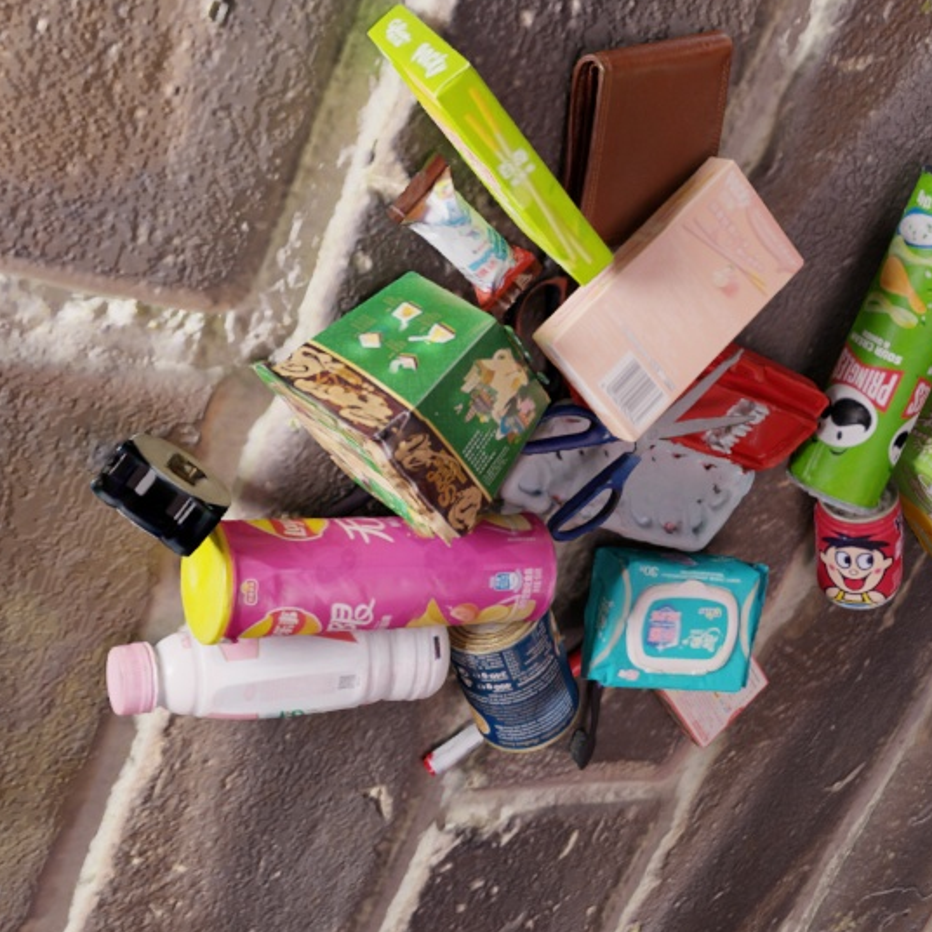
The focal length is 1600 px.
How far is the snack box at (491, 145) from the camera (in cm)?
83.7
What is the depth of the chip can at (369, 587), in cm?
94.1
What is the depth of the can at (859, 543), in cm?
121.3
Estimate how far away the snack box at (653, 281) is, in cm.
93.6
